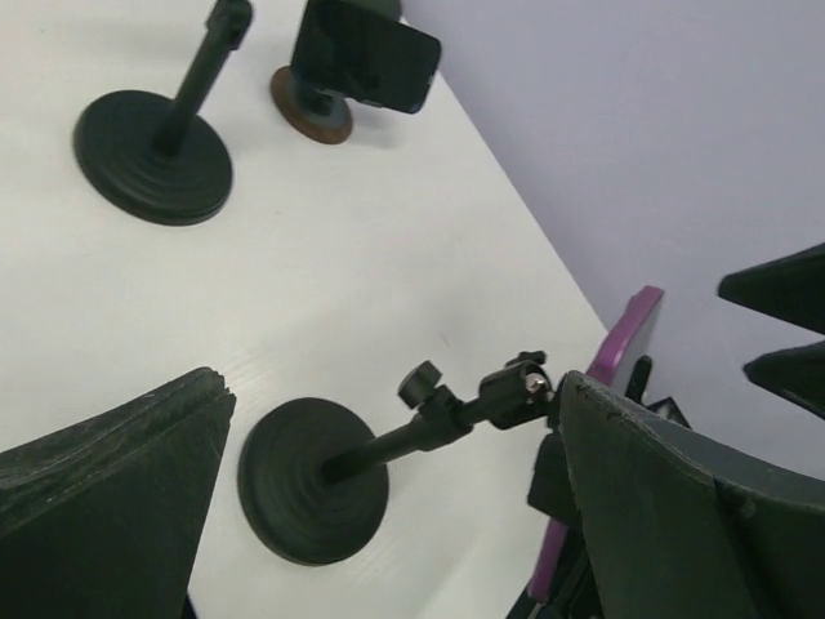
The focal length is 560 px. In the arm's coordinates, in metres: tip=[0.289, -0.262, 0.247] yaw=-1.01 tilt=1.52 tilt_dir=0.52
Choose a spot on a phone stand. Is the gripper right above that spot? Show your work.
Phone stand: pixel (154, 157)
Spot straight below the gripper: (138, 542)
Gap right in the picture ≈ -0.067 m (measured parallel to the ground, though from here the point appears right of the landing spot)
Gap up in the picture ≈ 0.250 m
Picture right, in the arm's axes = (cos(yaw), sin(yaw)) = (cos(-1.01), sin(-1.01)) = (0.532, -0.847)
Picture up, in the arm's axes = (-sin(yaw), cos(yaw)) = (0.847, 0.532)
Move = gap right × picture right + gap up × picture up = -0.067 × (0.532, -0.847) + 0.250 × (0.847, 0.532) = (0.176, 0.190) m
Goal = tip + move = (0.289, -0.262) + (0.176, 0.190) = (0.465, -0.072) m
Distance to move = √(0.176² + 0.190²) = 0.259 m
Lined up (within 0.02 m)? 0.259 ≥ 0.02, so no
